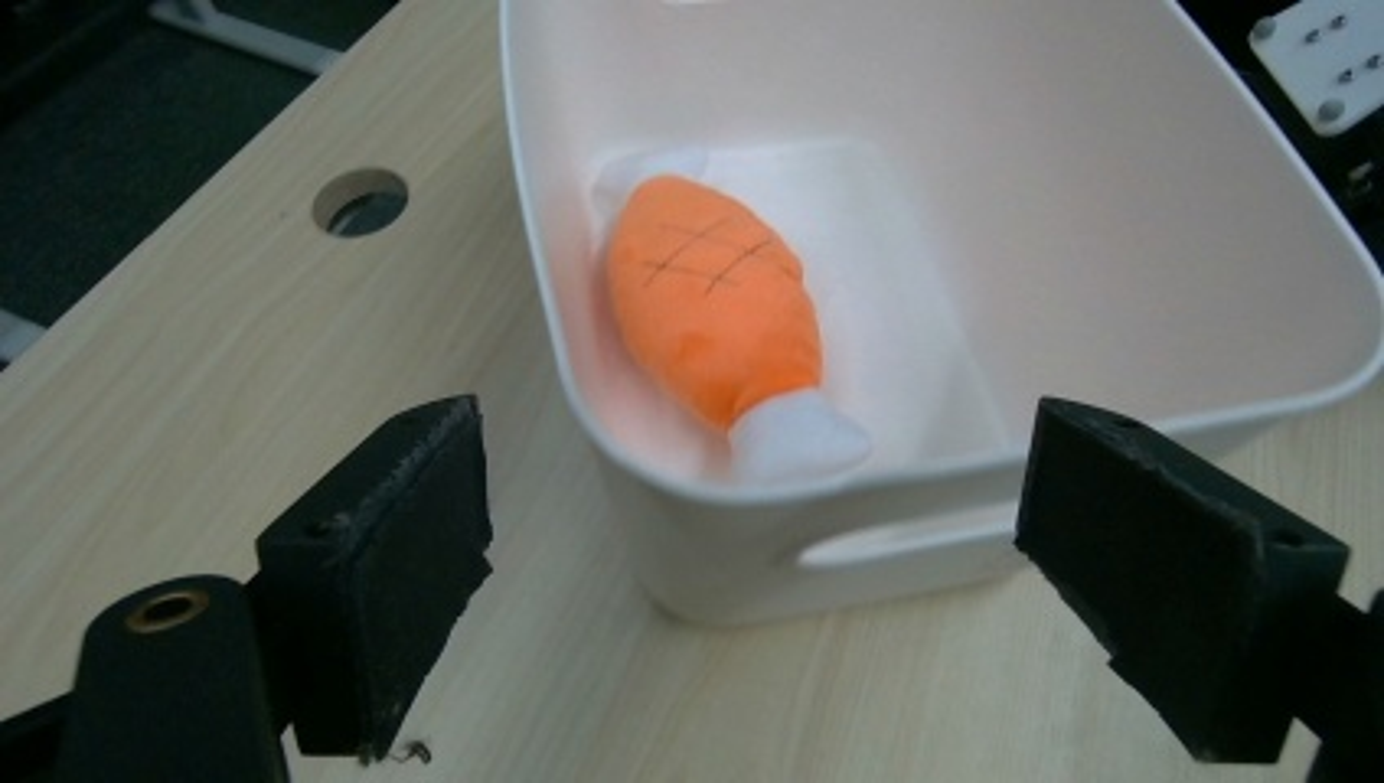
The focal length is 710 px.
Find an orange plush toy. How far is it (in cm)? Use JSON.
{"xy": [713, 295], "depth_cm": 25.8}
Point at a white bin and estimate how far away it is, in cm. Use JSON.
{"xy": [1144, 259], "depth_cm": 22.8}
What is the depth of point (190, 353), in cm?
31.8
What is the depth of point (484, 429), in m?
0.301
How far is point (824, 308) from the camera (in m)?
0.325
